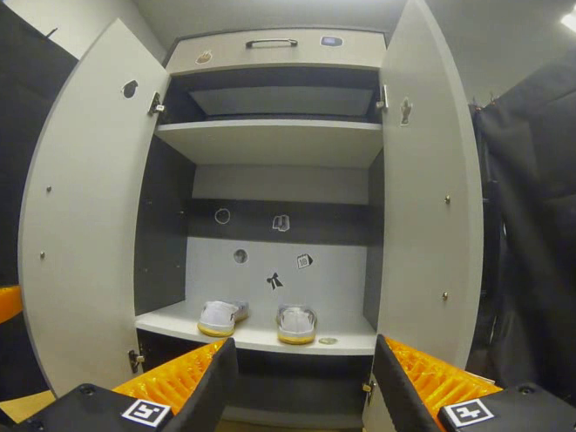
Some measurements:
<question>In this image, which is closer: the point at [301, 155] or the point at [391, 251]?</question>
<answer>The point at [391, 251].</answer>
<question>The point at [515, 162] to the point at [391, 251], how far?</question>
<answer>0.887 m.</answer>
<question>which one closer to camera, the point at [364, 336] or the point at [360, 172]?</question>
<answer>The point at [364, 336].</answer>
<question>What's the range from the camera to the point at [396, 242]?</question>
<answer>0.377 m.</answer>
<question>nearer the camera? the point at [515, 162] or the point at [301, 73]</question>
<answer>The point at [301, 73].</answer>
